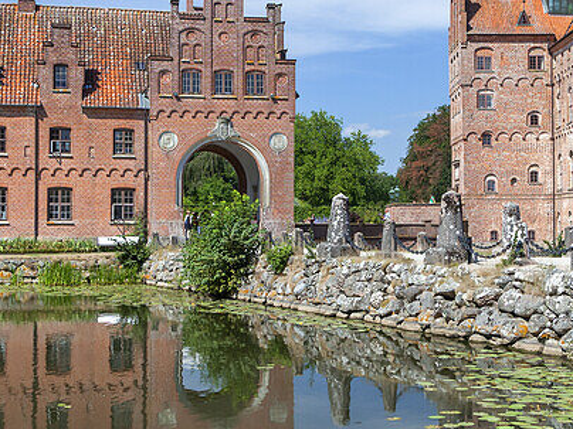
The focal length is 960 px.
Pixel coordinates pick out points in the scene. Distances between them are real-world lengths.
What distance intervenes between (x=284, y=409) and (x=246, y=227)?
15567 millimetres

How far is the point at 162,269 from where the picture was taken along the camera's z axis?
33015 millimetres

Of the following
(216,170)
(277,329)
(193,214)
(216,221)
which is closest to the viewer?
(277,329)

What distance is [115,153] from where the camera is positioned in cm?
4017

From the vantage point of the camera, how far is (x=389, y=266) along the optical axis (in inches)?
928

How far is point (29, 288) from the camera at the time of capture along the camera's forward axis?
3214 centimetres

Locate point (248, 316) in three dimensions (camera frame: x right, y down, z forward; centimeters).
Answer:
(-92, 250, 2417)

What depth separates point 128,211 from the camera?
40.4 meters

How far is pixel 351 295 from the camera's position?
24.2 m

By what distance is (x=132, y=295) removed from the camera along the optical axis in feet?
96.7

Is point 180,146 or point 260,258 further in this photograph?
point 180,146

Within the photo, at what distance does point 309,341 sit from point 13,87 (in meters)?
24.5

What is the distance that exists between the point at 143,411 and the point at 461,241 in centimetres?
1119

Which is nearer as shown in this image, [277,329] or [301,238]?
[277,329]

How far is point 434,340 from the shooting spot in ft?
64.0

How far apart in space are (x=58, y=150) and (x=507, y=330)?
25739 millimetres

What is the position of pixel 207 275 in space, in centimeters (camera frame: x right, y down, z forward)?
(-227, 174, 2832)

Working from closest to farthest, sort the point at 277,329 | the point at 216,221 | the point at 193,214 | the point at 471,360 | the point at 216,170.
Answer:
the point at 471,360
the point at 277,329
the point at 216,221
the point at 193,214
the point at 216,170

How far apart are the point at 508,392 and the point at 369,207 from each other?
56.6m

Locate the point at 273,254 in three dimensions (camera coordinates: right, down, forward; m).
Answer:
(-0.37, 1.12, 28.01)

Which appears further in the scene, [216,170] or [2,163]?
[216,170]

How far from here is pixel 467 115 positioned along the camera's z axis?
4843cm

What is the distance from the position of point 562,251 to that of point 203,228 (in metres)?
10.9
